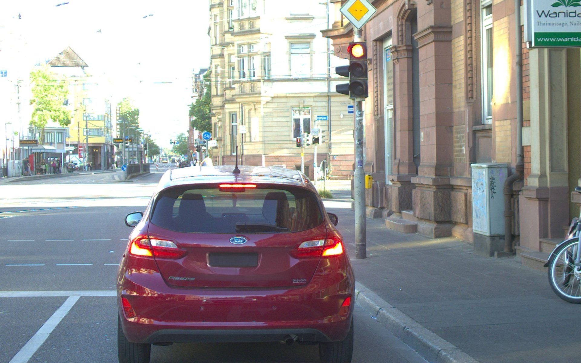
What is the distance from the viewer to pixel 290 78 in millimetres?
65494

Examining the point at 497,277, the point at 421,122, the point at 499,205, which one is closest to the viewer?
the point at 497,277

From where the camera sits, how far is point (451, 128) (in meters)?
17.4

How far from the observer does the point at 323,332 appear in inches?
274

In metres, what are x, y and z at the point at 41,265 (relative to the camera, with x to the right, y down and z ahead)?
(-3.57, 1.26, 14.99)

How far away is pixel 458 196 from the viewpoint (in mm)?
17299

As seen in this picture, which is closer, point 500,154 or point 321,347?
point 321,347

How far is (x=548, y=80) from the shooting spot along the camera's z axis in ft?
42.6

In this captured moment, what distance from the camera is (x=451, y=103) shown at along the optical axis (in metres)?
17.4

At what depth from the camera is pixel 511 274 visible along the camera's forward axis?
484 inches

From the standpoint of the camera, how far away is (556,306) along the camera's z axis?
9906 millimetres

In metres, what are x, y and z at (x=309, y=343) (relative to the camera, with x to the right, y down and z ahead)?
(0.14, 1.10, 6.93)

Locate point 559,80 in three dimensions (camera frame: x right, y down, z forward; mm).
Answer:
(3381, -1204, 12929)

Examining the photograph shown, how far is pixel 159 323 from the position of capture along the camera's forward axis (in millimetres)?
6893

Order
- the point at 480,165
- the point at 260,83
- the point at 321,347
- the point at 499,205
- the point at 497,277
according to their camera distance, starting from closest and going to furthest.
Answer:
the point at 321,347 → the point at 497,277 → the point at 499,205 → the point at 480,165 → the point at 260,83

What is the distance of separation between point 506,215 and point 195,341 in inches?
321

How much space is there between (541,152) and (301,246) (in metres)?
7.12

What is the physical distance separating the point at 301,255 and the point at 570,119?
275 inches

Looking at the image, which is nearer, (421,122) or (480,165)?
(480,165)

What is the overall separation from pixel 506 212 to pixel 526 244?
1.69 feet

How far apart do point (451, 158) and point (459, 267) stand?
14.5 ft

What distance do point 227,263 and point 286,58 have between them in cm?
5911

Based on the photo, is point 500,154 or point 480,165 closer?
point 500,154
